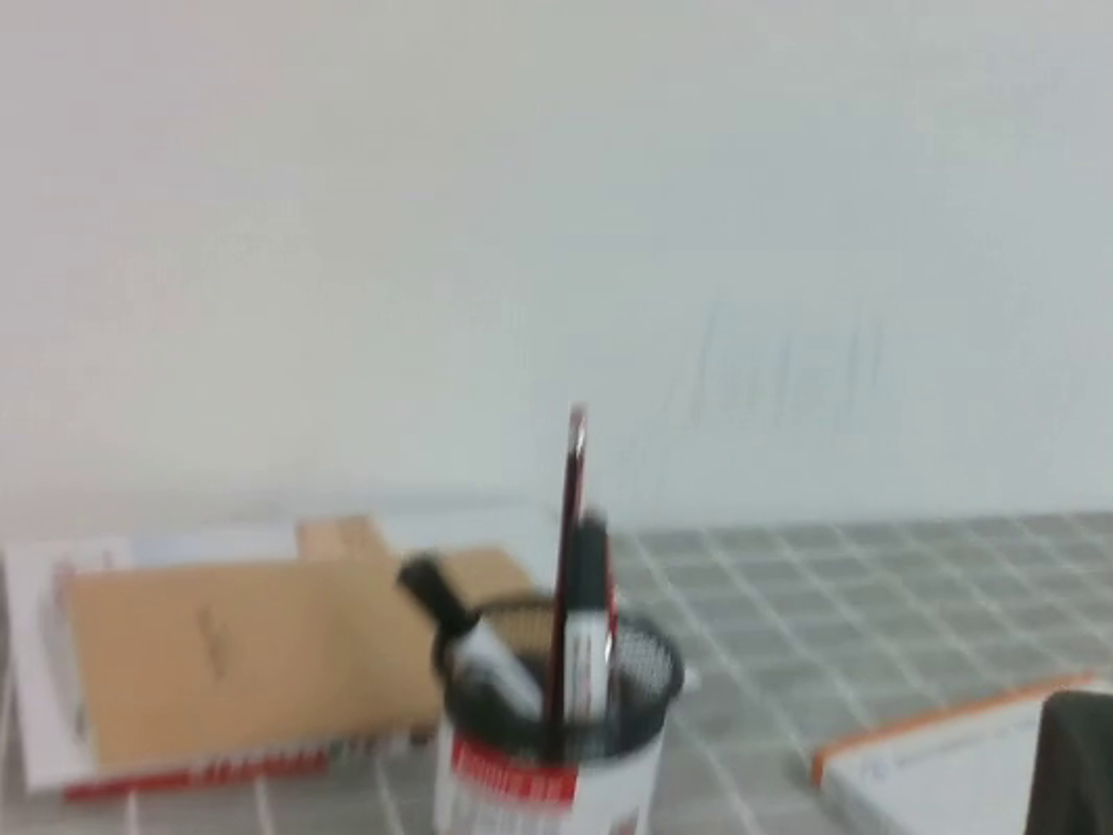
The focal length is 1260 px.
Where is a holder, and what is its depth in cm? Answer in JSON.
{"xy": [548, 802], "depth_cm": 43.0}
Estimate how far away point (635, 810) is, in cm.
45.2
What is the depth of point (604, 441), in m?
0.750
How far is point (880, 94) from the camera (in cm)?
70.0
